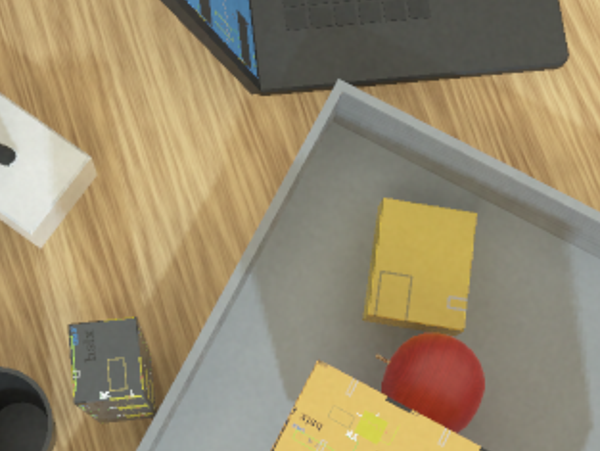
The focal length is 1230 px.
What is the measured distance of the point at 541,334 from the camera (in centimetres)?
90.6

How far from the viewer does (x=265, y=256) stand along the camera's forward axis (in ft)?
2.96

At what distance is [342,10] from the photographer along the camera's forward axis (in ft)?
3.08

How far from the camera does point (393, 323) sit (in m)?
0.89

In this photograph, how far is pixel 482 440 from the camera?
887 millimetres
